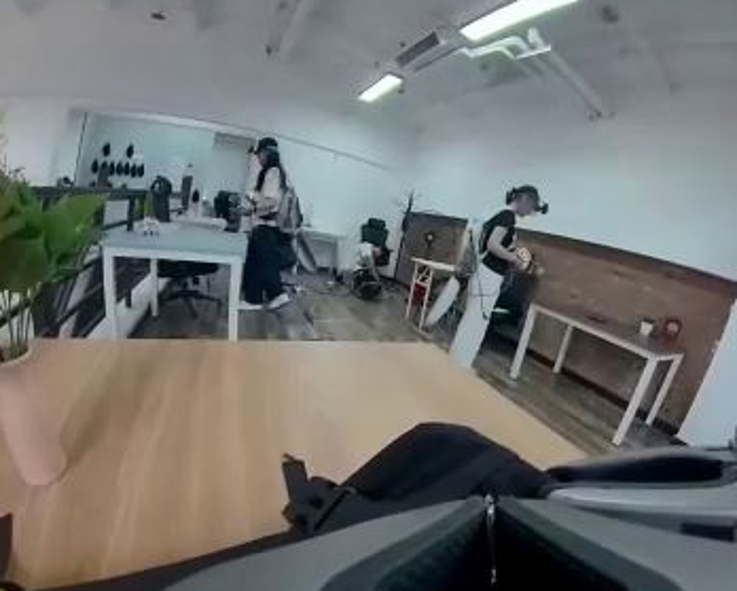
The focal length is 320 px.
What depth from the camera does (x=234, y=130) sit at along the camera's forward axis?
4.976m

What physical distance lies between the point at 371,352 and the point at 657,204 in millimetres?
2866

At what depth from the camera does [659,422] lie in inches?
69.06

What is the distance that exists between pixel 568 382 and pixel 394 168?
15.081 ft

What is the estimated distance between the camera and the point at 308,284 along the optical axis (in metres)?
4.875

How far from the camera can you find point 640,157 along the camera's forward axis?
2.142 metres

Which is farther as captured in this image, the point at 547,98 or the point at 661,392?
the point at 547,98

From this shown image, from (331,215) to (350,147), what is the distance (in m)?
1.175

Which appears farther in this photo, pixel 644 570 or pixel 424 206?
pixel 424 206

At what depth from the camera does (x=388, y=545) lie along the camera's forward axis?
6.6 centimetres

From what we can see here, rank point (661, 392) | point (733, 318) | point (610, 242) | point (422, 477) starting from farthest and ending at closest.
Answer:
point (610, 242) → point (661, 392) → point (733, 318) → point (422, 477)

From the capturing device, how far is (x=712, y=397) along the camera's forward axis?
50.99 inches

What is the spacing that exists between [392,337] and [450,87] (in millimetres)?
3517

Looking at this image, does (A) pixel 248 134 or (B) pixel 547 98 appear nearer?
(B) pixel 547 98

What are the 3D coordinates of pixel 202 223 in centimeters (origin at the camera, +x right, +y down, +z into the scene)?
(-238.6, -103.7, 468.1)

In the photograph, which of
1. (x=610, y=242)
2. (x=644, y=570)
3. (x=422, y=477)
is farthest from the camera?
(x=610, y=242)

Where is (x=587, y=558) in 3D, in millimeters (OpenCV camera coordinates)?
(44, 59, 44)

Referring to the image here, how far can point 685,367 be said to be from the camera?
1.635m

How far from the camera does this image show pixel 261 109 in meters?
5.048

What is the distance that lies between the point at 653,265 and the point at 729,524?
3002 millimetres

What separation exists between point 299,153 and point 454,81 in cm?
266.4

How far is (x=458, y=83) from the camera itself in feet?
12.718

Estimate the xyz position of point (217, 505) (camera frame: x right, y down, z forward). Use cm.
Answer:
(-16.2, 19.4, 28.2)
